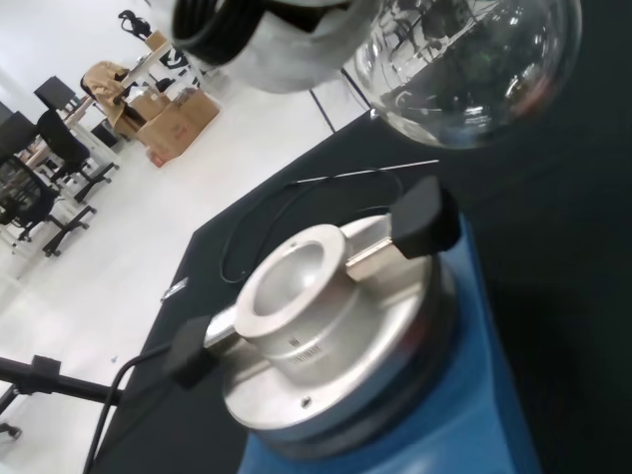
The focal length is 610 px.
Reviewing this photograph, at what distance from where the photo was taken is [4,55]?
5.644 m

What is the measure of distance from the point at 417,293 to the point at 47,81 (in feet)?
20.559

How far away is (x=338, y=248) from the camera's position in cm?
30.6

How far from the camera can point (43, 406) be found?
9.593 feet

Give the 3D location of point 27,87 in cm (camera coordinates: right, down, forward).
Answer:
(-270.0, -140.6, 577.4)

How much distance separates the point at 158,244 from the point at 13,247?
288.7 cm

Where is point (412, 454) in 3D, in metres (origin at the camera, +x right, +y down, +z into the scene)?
(0.042, 0.094, 0.265)

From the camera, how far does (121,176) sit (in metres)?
5.857

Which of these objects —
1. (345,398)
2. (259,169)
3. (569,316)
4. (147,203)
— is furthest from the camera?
(147,203)

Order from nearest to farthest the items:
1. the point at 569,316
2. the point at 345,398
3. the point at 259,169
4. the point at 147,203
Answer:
the point at 345,398 < the point at 569,316 < the point at 259,169 < the point at 147,203

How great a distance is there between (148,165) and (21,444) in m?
3.076

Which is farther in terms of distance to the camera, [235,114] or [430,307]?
[235,114]

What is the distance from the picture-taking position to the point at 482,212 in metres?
0.465

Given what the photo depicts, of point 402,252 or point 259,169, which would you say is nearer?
point 402,252

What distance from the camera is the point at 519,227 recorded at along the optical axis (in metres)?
0.425

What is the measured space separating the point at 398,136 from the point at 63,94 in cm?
590.4

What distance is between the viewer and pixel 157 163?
5.130 metres

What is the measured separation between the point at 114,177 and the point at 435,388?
6179 millimetres

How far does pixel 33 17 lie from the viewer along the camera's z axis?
5.607 metres

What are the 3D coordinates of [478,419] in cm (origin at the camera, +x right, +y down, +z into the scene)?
(6.8, 7.7, 25.7)

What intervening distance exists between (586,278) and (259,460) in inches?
8.30

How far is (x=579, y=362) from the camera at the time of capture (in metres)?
0.317
